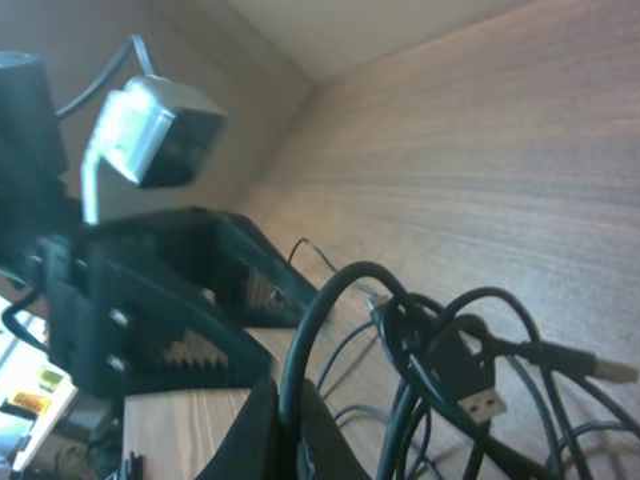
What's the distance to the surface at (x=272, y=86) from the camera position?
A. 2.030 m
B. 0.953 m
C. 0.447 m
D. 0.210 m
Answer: B.
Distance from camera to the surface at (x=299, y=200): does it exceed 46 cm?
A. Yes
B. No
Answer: A.
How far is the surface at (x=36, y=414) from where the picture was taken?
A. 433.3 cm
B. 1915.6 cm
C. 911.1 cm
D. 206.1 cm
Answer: D.
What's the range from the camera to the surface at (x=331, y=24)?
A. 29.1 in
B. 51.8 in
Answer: A.
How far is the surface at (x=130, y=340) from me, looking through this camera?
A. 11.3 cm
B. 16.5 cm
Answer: B.
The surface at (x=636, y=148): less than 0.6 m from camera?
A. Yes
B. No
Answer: A.
